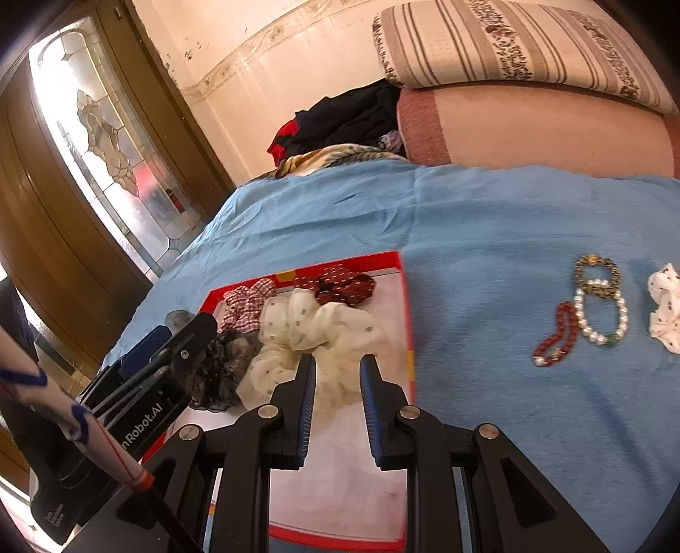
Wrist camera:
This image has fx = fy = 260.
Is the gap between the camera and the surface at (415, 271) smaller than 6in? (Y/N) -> N.
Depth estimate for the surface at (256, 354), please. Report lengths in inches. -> 8.8
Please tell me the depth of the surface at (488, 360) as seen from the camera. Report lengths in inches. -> 7.1
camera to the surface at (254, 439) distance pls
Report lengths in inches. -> 2.5
